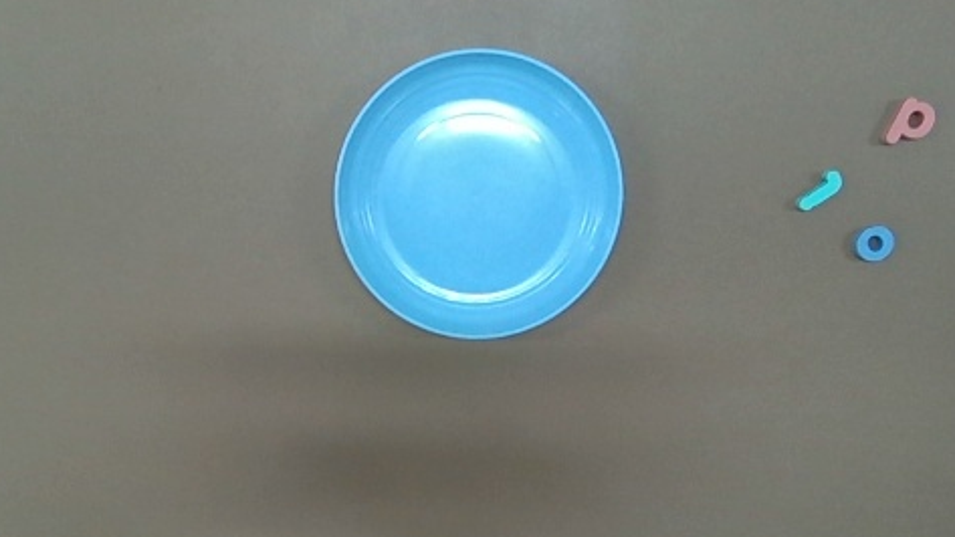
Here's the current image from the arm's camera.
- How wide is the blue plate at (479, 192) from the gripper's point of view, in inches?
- 7.8 in
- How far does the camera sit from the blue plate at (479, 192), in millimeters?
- 556 mm
